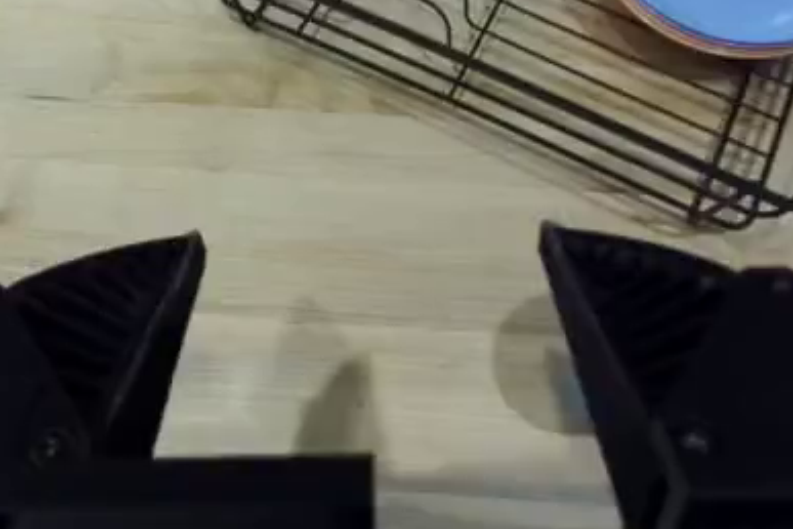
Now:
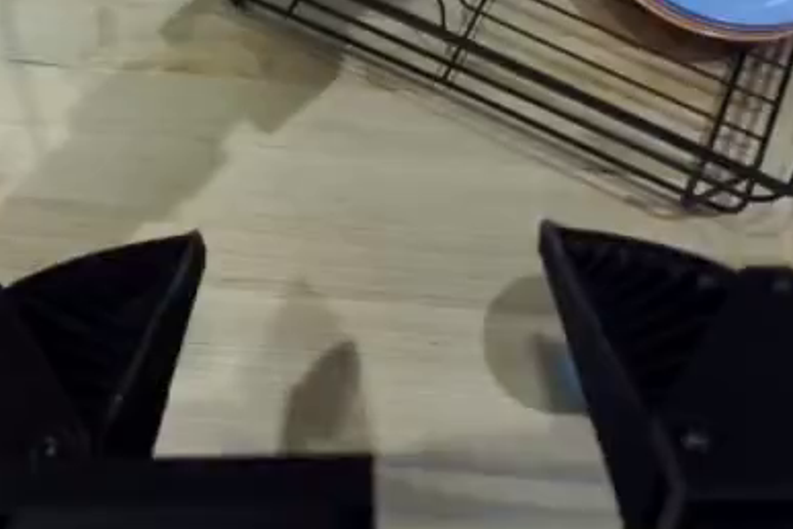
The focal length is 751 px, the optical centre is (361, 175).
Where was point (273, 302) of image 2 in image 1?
[281, 327]
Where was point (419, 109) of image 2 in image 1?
[424, 133]
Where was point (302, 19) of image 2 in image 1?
[311, 39]
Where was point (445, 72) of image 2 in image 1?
[452, 90]
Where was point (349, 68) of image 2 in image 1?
[357, 90]
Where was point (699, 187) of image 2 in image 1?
[705, 203]
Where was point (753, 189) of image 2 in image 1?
[759, 205]
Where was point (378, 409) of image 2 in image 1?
[386, 432]
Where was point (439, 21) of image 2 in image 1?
[445, 40]
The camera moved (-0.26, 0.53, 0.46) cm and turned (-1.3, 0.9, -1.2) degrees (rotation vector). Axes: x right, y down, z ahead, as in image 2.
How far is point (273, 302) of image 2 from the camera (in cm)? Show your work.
Same point in image 1: (281, 327)
Lens distortion: small
Without the rotation = (281, 327) rotated by (1.3, -0.9, 1.2) degrees = (266, 308)
Parallax in x = 266 - 273 = -7 px, too small to triangulate
Estimated depth ≈ 43.5 cm
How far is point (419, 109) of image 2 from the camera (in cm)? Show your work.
Same point in image 1: (424, 133)
Lens distortion: small
Without the rotation = (424, 133) rotated by (1.3, -0.9, 1.2) degrees = (413, 117)
Parallax in y = 117 - 109 = 8 px, too small to triangulate
Estimated depth ≈ 47.8 cm
